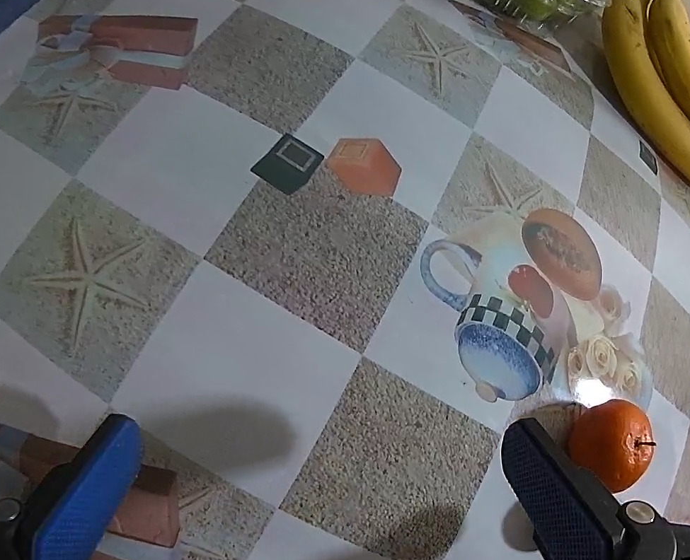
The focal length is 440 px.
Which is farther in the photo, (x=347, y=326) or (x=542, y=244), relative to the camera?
(x=542, y=244)

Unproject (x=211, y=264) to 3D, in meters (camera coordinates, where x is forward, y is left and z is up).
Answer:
(0.149, 0.047, 0.006)

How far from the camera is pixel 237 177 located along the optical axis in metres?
0.162

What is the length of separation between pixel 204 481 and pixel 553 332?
0.502ft

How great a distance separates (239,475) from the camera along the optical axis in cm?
13.0

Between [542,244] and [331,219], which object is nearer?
[331,219]

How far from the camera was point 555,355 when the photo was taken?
17.3cm

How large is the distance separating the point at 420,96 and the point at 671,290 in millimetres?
186

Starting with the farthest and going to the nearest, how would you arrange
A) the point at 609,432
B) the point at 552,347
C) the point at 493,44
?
the point at 493,44
the point at 552,347
the point at 609,432

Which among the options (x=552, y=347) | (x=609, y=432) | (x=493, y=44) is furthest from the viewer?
(x=493, y=44)

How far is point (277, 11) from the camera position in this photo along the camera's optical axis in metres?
0.192

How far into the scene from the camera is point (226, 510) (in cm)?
12.5

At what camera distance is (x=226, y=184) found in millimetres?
160

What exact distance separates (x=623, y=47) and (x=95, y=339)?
13.50 inches

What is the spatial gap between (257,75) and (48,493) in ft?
0.583

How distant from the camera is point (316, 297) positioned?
15.6 cm

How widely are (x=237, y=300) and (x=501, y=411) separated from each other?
0.111 m

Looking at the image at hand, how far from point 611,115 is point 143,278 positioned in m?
0.293

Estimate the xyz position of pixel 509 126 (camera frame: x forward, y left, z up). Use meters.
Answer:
(0.205, -0.086, 0.080)

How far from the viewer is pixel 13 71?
0.495 ft

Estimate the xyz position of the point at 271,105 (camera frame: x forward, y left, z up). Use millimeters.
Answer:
(175, 31, 76)

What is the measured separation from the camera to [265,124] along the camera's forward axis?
0.171 metres

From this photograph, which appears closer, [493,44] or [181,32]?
[181,32]
